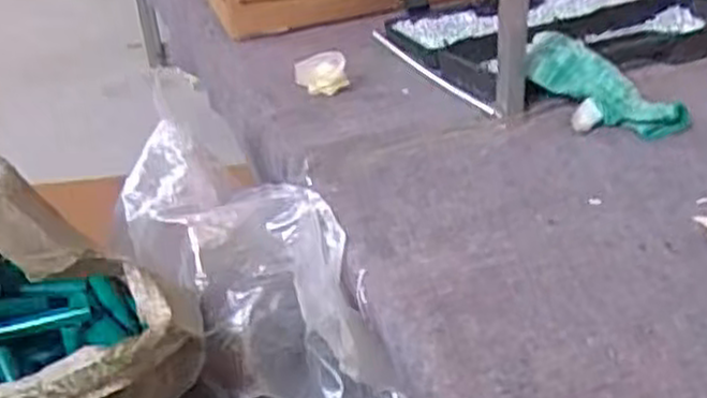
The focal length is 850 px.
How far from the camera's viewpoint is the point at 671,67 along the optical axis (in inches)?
36.40

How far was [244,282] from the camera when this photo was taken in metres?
0.716

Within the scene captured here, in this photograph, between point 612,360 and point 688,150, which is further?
point 688,150

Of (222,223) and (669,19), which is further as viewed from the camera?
(669,19)

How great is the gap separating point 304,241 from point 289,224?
19 millimetres

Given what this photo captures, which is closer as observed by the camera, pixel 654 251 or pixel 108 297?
pixel 654 251

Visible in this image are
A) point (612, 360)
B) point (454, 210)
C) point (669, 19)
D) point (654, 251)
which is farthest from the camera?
point (669, 19)

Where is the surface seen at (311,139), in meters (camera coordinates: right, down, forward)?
(-0.042, -0.059, 0.840)

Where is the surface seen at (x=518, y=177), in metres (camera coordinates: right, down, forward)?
(0.144, -0.019, 0.738)

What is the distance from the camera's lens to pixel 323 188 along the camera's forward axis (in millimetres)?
757

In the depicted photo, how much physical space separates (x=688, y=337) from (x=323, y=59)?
0.522 metres

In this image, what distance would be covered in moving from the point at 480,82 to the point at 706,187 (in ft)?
0.873

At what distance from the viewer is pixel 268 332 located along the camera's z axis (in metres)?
0.724

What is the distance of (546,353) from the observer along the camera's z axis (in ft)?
1.796

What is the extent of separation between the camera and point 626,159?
2.484ft

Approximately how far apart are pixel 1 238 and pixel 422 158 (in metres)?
0.378

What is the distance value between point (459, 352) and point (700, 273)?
194mm

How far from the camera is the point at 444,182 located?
0.757 metres

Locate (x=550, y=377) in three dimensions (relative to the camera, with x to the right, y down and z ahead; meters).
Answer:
(0.122, 0.110, 0.528)

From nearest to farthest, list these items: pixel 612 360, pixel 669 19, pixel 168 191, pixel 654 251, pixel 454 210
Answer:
pixel 612 360 → pixel 654 251 → pixel 454 210 → pixel 168 191 → pixel 669 19

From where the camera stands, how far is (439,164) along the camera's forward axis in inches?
31.23

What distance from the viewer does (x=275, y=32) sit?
115.4 cm

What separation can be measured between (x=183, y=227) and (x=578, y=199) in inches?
13.11
